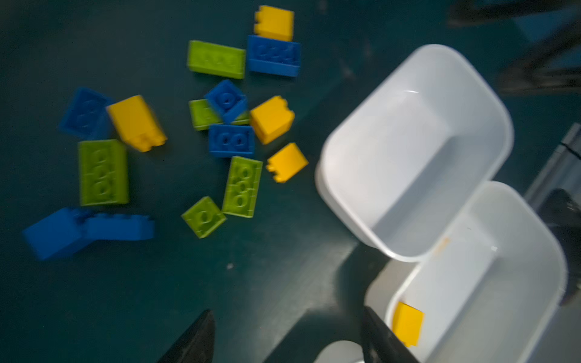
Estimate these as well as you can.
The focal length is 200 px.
Operator: Would a rightward swipe starting at the blue brick @ (273, 56), as seen by the camera, head toward the yellow brick @ (140, 131)?
Robot: No.
Operator: To make more packing room between the gripper and the green lego @ (202, 217), which direction should the green lego @ (202, 217) be pushed, as seen from the camera, right or left?
Robot: Left.
Operator: Which thirds line would the yellow brick @ (140, 131) have to cross the centre of the frame to reach: right or left?
Robot: Right.
Operator: Would a gripper starting at the right edge of the image have less or more risk of hitting the green lego @ (202, 217) than one at the left edge?
Robot: Less.
